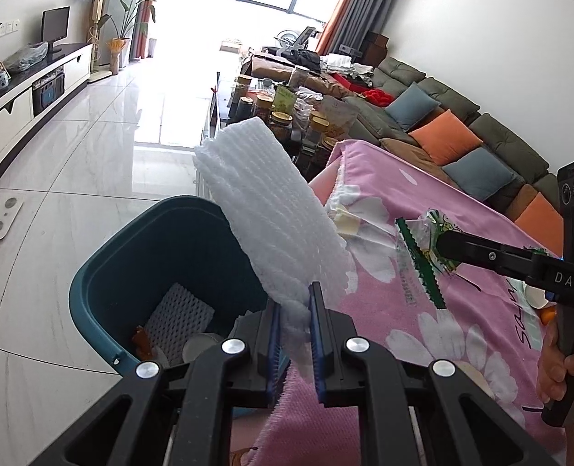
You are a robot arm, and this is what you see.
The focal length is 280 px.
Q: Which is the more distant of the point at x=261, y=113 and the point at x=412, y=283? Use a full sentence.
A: As for the point at x=261, y=113 and the point at x=412, y=283, the farther away is the point at x=261, y=113.
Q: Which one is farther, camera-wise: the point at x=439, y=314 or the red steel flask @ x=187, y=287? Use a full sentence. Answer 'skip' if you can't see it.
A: skip
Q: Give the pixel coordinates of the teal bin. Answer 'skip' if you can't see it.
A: x=107, y=286
